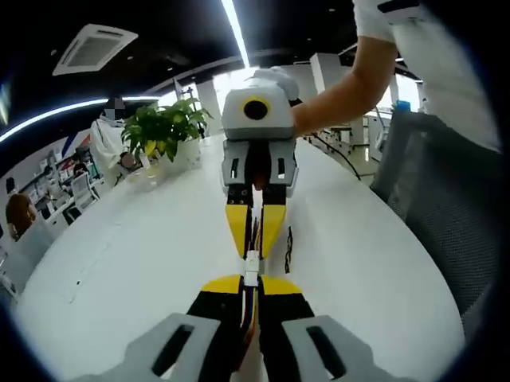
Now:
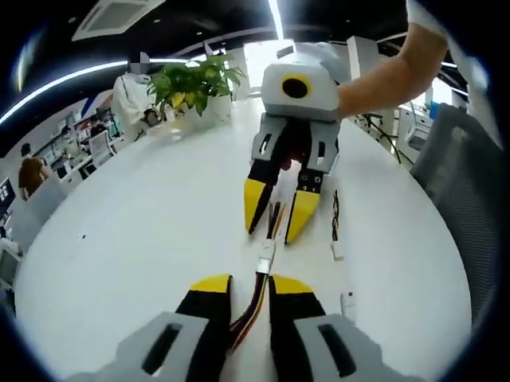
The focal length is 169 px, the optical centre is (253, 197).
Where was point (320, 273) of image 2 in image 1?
hidden
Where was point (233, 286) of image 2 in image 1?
hidden
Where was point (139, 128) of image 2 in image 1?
[118, 172]
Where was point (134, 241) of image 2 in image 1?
[127, 283]
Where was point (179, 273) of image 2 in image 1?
[167, 306]
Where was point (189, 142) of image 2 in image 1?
[165, 187]
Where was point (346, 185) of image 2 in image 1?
[302, 214]
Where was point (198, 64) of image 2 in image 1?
[167, 109]
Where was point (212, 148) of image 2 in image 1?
[185, 193]
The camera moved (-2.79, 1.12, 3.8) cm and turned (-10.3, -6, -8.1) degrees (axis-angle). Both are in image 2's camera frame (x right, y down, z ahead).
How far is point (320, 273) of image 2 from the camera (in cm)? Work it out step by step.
Match in image 1: hidden, so can't triangulate
Depth: about 12.0 cm
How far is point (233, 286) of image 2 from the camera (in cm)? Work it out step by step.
Match in image 1: hidden, so can't triangulate
Depth: about 12.4 cm
